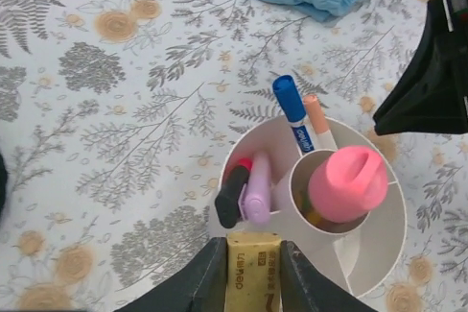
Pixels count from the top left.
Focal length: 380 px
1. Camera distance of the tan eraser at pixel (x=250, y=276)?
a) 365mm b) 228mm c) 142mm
c
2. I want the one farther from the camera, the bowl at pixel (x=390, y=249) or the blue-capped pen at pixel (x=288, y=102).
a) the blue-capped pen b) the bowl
b
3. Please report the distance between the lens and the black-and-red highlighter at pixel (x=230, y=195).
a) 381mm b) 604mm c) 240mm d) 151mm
c
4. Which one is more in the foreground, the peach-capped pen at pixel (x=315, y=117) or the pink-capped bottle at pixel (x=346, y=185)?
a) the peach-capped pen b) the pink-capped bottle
b
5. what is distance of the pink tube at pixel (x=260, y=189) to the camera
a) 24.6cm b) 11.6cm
a
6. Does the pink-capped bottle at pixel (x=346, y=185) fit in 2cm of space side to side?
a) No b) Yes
a
